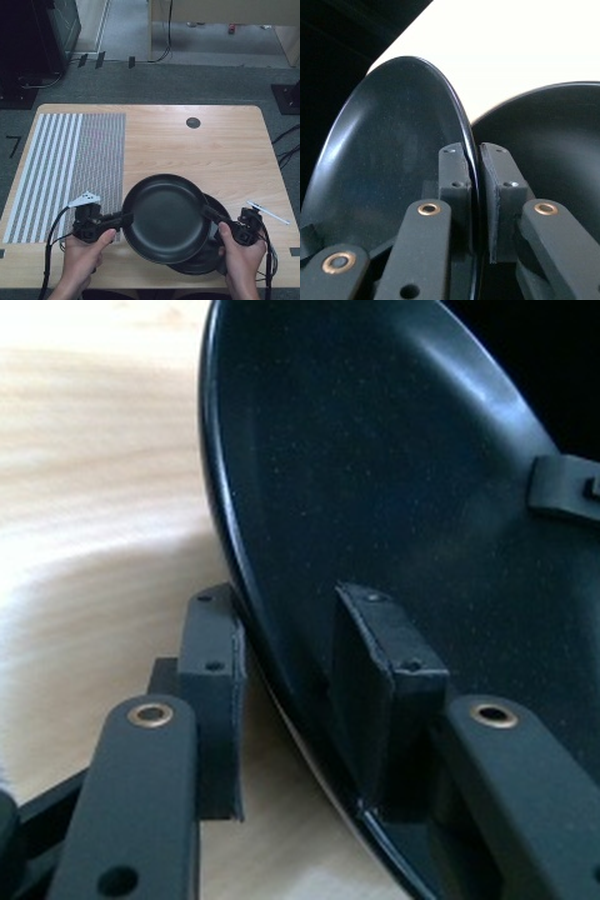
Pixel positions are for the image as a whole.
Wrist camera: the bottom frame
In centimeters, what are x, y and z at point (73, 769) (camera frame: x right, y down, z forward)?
(-6.8, 5.1, 15.6)

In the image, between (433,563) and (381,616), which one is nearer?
(381,616)

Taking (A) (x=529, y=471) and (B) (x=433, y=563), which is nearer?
(B) (x=433, y=563)

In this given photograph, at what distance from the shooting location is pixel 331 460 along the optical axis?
0.579ft

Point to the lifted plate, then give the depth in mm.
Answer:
(411, 488), 199 mm

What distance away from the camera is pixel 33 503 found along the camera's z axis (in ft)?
0.614

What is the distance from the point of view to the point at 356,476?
0.599 feet

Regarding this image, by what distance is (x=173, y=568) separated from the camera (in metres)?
0.216

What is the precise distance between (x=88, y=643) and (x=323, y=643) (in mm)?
90

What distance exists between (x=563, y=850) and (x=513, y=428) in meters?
0.216

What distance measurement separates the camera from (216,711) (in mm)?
75

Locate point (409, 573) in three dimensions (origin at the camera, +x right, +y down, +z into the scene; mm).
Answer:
(35, -9, 184)

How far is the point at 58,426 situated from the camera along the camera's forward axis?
210 mm

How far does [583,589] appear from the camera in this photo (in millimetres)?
226

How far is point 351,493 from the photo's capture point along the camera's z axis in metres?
0.179

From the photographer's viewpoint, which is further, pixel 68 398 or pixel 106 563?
pixel 68 398

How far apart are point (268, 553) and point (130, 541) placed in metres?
0.095
